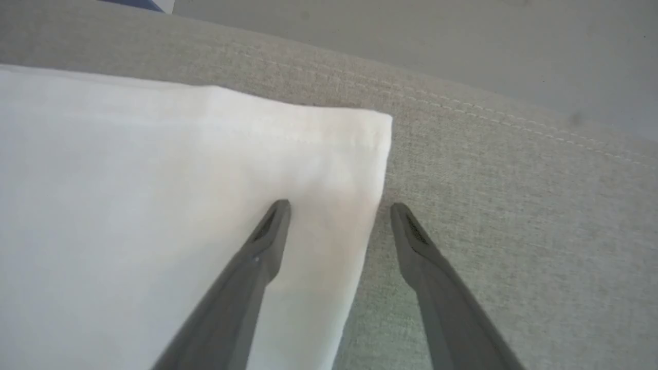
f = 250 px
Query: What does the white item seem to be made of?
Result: It seems to be made of soft fabric.
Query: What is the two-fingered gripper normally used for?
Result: It is normally used for grasping and picking up objects.
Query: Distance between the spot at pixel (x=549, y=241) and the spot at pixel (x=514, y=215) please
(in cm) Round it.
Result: 2 centimeters.
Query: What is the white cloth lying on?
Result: A grey, stitched fabric surface.
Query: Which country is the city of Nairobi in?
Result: Nairobi is in Kenya.
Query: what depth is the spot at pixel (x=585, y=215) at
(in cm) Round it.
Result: 12 centimeters.
